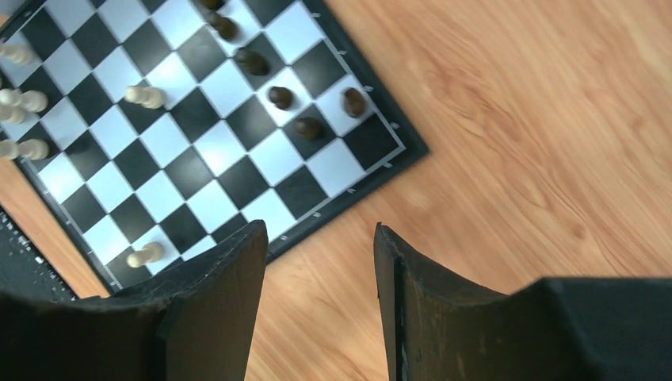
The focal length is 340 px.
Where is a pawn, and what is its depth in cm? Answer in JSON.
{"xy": [280, 97], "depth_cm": 23.0}
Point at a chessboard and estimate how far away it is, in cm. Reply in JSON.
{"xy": [162, 175], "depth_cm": 26.7}
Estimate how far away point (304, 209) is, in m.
0.26
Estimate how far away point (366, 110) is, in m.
0.24
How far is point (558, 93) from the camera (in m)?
0.24
